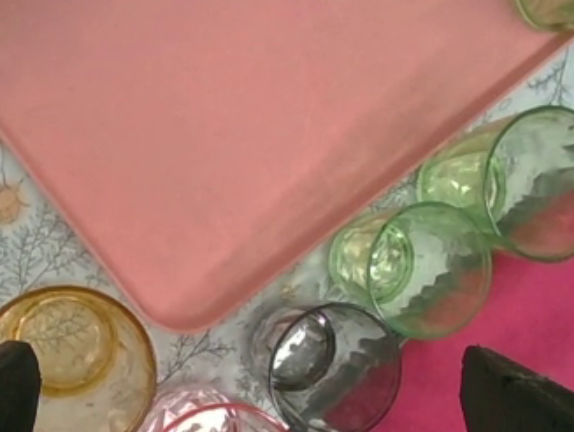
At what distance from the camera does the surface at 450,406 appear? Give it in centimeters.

About 41.2 cm

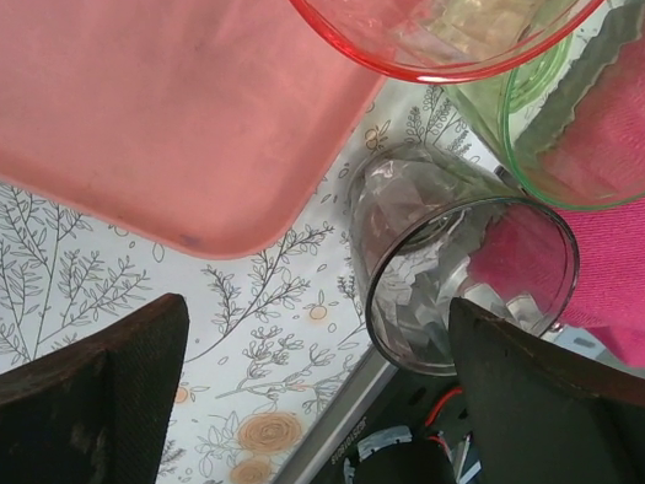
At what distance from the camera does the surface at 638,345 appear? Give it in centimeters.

About 24.8 cm

